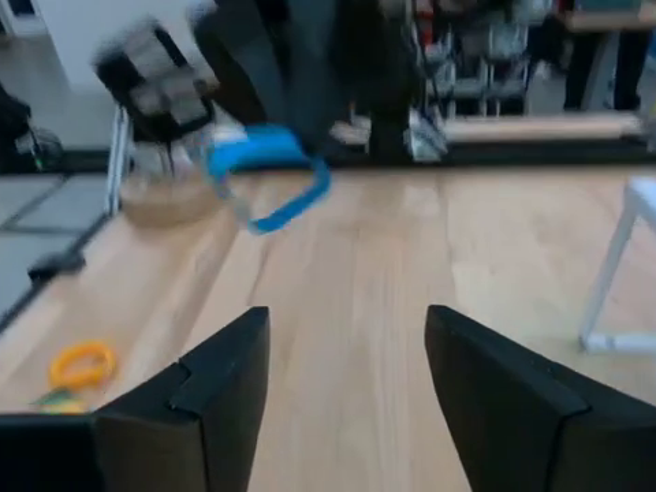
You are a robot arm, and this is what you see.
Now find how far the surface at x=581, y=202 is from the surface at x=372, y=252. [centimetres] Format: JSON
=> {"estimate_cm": 26.3}
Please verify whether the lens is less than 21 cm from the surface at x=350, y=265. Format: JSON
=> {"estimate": false}
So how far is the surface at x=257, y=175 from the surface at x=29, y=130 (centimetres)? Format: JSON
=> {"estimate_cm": 41.3}
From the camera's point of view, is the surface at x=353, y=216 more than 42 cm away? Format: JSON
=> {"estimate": true}
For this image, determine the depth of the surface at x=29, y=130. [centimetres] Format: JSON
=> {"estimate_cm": 71.6}
